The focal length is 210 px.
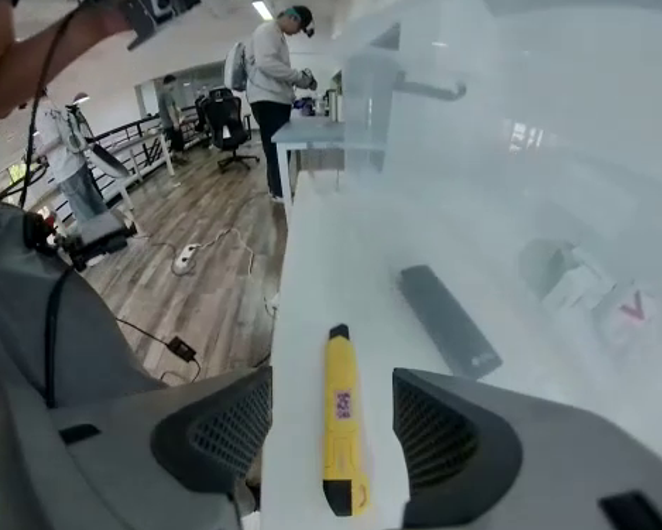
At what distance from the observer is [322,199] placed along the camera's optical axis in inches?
17.52

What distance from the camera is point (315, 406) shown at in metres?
0.169

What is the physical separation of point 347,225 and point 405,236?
0.101 metres

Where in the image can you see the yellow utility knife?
[343, 414]

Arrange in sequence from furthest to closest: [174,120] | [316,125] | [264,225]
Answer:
[174,120]
[264,225]
[316,125]

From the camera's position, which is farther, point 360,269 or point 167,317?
point 167,317

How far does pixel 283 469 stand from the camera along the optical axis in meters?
0.130

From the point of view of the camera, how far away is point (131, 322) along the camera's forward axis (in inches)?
39.12

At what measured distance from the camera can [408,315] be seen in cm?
23.5

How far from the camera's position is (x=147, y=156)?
3014 mm

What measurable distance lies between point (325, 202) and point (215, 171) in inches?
124.37

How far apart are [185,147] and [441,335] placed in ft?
17.124

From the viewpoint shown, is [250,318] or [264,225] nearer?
[250,318]

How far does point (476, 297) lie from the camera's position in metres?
0.248

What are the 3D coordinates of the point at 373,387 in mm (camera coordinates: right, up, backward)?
(40, -114, -179)

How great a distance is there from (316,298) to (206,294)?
1.189m

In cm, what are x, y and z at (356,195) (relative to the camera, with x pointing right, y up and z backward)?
(5.6, 15.2, -45.5)

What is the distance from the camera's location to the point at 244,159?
3011mm
